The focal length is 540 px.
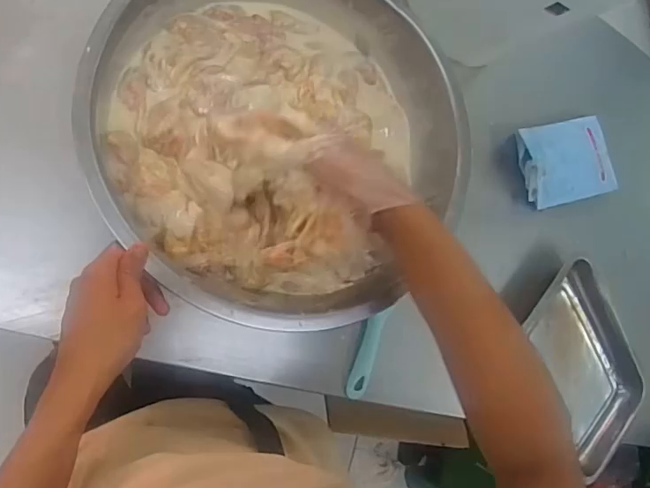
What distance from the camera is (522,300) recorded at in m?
0.71

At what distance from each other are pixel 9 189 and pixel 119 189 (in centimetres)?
13.6

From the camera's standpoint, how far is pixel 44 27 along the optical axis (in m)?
0.52

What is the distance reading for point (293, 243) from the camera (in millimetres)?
471

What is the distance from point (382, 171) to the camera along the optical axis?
446 mm

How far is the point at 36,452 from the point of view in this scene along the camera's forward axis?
12.23 inches

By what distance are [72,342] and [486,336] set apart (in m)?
0.31

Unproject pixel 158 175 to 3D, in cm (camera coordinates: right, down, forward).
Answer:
(-14.5, -6.2, 46.2)

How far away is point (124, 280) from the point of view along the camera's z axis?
393 mm

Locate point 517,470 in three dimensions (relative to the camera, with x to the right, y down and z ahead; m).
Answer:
(0.157, 0.158, 0.369)

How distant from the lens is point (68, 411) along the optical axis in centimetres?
32.7

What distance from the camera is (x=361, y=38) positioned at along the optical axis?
22.84 inches

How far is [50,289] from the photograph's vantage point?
0.51m

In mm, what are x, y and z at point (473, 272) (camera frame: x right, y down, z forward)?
(116, 18, 408)

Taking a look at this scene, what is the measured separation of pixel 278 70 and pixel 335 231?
0.655 feet
